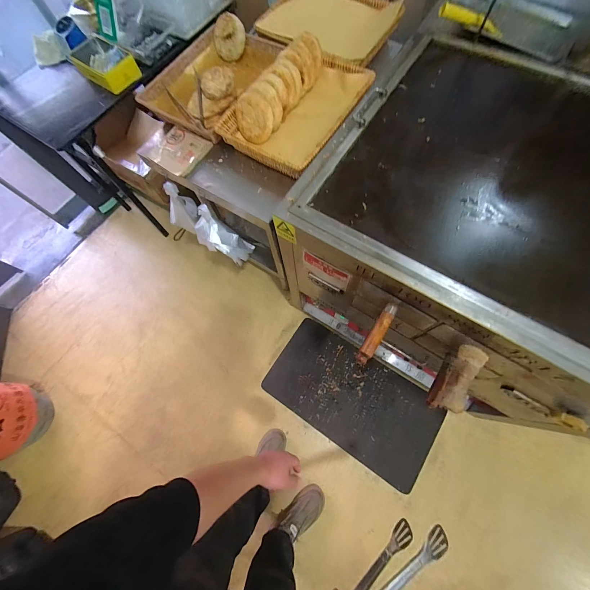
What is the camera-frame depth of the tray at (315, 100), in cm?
75.0
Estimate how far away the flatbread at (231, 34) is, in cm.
85.0
